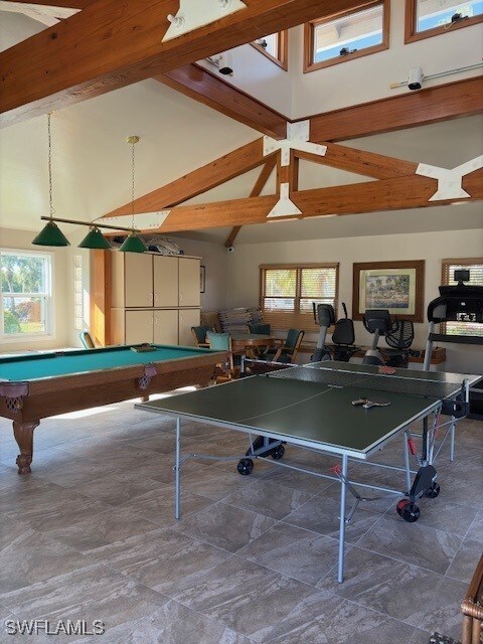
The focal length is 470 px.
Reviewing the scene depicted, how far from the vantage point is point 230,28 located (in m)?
2.10

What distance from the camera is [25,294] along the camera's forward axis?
6.99 m

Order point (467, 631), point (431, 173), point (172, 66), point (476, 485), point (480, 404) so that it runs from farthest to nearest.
point (480, 404) → point (431, 173) → point (476, 485) → point (172, 66) → point (467, 631)

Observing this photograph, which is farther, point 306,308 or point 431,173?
point 306,308

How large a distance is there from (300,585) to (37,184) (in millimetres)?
5620

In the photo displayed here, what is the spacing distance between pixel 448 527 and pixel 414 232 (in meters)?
5.61

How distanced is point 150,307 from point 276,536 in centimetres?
529

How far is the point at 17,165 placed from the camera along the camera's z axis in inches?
216

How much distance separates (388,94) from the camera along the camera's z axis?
4.78 meters

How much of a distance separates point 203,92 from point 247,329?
5205 mm

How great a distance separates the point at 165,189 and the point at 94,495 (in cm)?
454

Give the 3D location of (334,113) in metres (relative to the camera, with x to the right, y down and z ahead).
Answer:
(1.03, -2.31, 5.14)

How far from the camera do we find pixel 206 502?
3.21 m

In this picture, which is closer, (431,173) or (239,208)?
(431,173)

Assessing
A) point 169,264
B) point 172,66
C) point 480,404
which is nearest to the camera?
point 172,66

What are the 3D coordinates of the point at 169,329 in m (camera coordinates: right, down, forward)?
(-1.23, 0.13, 7.93)

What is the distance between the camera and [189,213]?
6.29m

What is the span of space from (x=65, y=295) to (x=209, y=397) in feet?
17.1

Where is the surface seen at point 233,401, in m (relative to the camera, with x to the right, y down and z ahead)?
(-0.05, 0.52, 3.03)

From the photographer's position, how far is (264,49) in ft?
16.3

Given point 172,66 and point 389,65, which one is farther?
point 389,65

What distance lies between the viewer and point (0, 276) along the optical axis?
6.62 m

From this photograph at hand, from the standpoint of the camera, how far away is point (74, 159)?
562 cm
